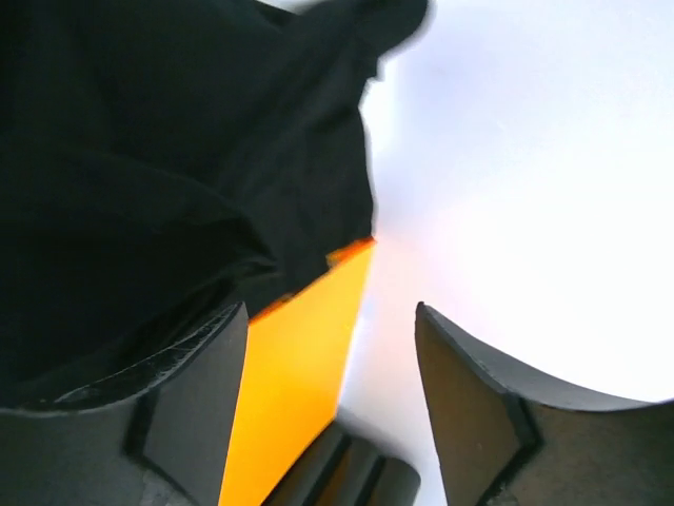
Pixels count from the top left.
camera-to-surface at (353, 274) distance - 45 cm
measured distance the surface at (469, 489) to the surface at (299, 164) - 24 cm
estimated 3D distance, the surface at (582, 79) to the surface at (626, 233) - 13 cm
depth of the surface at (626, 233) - 34 cm
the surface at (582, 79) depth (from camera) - 31 cm
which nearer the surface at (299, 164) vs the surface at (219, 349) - the surface at (219, 349)
